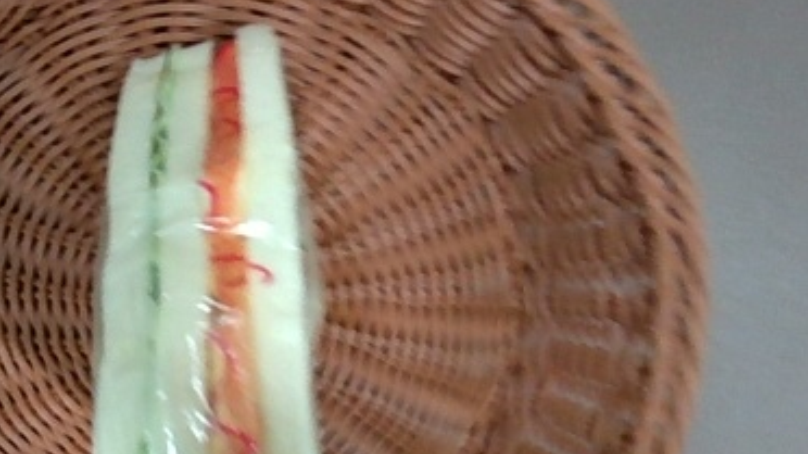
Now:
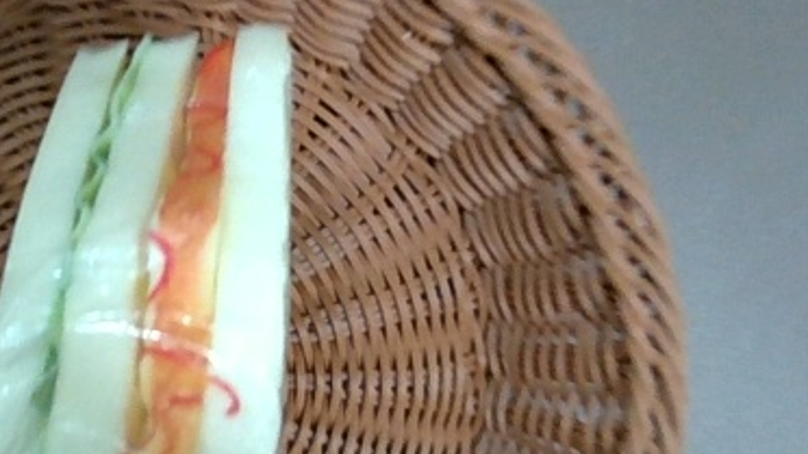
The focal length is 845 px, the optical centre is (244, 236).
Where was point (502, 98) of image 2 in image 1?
[509, 9]
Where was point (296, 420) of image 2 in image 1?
[355, 327]
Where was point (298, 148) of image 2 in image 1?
[329, 83]
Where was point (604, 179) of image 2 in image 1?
[609, 68]
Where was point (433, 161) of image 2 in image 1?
[453, 78]
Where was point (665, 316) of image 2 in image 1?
[680, 185]
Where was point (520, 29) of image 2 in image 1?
out of view
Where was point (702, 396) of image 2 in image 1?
[728, 268]
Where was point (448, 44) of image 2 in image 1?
out of view
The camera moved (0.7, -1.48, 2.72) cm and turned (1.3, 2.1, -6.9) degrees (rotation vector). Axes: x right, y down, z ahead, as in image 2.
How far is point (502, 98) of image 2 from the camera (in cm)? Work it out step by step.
In image 1: (509, 9)
Lens distortion: small
With the camera's turn undone = (509, 9) rotated by (-1.3, -2.1, 6.9) degrees = (498, 63)
Parallax in y = 63 − 98 = -35 px
Pixels from centre = 63 − 236 = -173 px
Depth = (focal length × move down − pixels from centre × move ahead) ÷ parallax = (845 × (-1.48) − (-173) × 2.72) ÷ (-35) = (-1250.6 − (-470.56)) ÷ (-35) = -780.04 ÷ (-35) = 22.3 cm
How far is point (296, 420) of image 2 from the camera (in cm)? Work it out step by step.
In image 1: (355, 327)
Lens distortion: small
With the camera's turn undone = (355, 327) rotated by (-1.3, -2.1, 6.9) degrees = (311, 357)
Parallax in y = 357 − 420 = -63 px
Pixels from centre = 357 − 236 = 121 px
Depth = (focal length × move down − pixels from centre × move ahead) ÷ parallax = (845 × (-1.48) − 121 × 2.72) ÷ (-63) = (-1250.6 − 329.12) ÷ (-63) = -1579.72 ÷ (-63) = 25.1 cm
